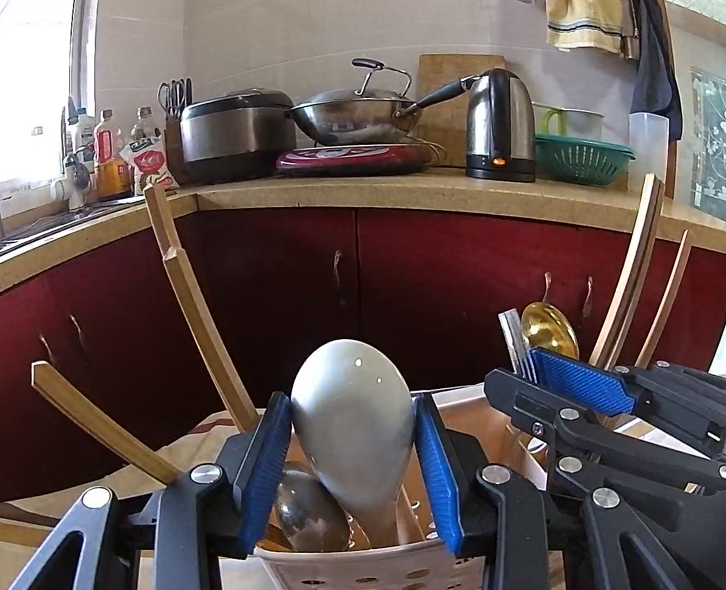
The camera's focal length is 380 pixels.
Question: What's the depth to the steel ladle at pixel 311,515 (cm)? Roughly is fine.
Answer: ~11 cm

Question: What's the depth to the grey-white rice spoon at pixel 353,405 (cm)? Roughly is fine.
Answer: ~11 cm

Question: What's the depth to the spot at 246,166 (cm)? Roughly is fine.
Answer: ~84 cm

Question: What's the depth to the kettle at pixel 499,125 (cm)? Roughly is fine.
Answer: ~63 cm

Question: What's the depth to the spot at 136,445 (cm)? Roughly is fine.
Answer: ~7 cm

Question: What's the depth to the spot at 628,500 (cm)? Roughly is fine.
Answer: ~7 cm

